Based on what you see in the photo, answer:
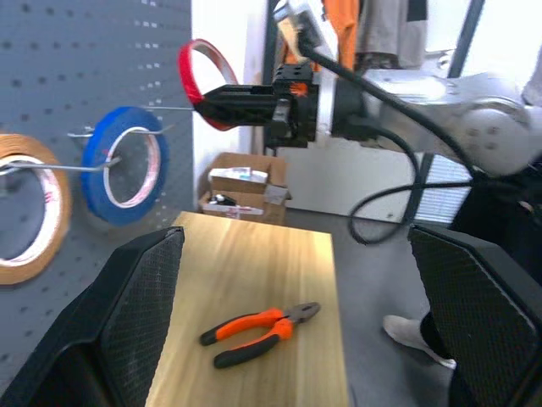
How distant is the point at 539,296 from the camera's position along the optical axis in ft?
0.214

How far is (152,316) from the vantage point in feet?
0.249

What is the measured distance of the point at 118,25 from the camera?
34.9 cm

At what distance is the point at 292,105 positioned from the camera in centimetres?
26.8

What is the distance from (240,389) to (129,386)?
1.000ft

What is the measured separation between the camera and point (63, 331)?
0.189 ft

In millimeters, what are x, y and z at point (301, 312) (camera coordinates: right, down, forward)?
(37, 134, 416)

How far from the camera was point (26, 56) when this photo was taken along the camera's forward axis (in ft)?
0.824

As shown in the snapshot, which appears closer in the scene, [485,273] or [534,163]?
[485,273]

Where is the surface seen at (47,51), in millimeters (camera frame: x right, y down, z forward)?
(-182, -125, 267)

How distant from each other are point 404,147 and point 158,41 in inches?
13.76

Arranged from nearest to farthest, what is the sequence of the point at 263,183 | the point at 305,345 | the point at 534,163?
1. the point at 534,163
2. the point at 305,345
3. the point at 263,183

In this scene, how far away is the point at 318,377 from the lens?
0.349m

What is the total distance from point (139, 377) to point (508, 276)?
7.9cm

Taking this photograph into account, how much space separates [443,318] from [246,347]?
0.306m

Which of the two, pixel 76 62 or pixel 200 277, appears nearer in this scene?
pixel 76 62

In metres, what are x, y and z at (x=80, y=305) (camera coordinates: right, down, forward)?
(-0.036, 0.019, 0.062)

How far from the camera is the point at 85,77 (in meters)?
0.310

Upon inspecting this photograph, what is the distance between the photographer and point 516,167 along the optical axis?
0.246 metres

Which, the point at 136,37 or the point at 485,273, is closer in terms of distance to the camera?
the point at 485,273

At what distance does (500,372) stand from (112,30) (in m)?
0.406

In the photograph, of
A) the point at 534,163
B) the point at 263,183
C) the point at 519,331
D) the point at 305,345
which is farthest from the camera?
the point at 263,183

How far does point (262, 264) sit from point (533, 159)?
366mm
